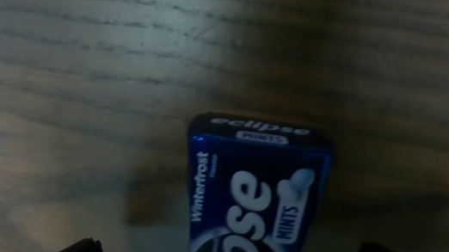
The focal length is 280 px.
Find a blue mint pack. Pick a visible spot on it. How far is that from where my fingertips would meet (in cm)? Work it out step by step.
Where the fingertips would meet: pixel (233, 242), depth ≈ 9.9 cm
Blue mint pack: pixel (260, 162), depth ≈ 7.1 cm
Ahead = object depth - fingertip depth = 7.1 - 9.9 = -2.8 cm
Right of the fingertips ≈ 0.7 cm
Down from the fingertips ≈ -2.9 cm
Distance = √(ahead² + right² + down²) = √((-2.8)² + 0.7² + (-2.9)²) = 4.1 cm
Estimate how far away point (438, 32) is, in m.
0.078
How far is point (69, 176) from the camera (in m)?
0.105
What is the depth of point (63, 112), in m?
0.096
